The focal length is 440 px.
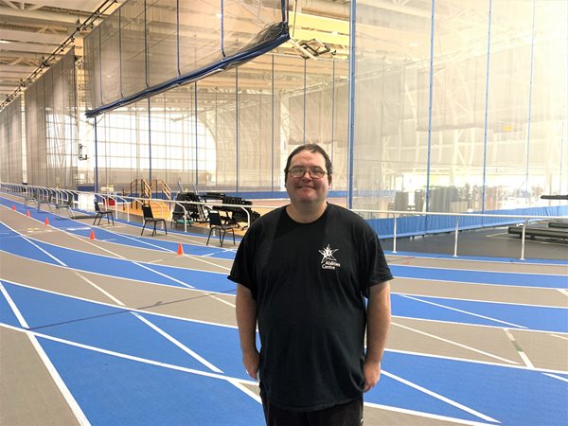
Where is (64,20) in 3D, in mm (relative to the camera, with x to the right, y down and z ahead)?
(-12634, -11106, 25328)

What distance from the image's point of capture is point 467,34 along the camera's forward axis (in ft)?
46.1

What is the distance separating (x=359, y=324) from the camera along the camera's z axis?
1.92 m

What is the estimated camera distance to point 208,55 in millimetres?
13125

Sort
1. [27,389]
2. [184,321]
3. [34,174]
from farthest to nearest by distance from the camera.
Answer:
1. [34,174]
2. [184,321]
3. [27,389]

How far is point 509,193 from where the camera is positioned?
15984 millimetres

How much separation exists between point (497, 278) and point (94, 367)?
674 centimetres

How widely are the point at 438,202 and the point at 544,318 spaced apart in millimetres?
8077

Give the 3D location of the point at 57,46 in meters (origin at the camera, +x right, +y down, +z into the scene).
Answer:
(-16.58, -12.15, 32.12)

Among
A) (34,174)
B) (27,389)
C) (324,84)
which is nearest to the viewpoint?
(27,389)

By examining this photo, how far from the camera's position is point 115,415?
10.8ft

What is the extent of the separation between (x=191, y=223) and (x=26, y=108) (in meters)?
35.9

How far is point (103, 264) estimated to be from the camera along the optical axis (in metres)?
9.01

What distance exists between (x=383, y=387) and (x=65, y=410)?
254 centimetres

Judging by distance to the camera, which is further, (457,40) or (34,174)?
(34,174)

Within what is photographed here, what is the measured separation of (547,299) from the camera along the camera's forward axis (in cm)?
654

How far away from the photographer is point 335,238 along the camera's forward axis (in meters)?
1.85

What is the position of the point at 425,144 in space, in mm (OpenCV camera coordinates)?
(4233, -2053, 13141)

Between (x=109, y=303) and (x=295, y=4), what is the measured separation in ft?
25.1

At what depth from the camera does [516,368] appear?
4.09 metres

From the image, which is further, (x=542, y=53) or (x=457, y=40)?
(x=542, y=53)

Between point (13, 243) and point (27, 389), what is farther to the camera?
point (13, 243)

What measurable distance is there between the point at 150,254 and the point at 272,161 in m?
20.5
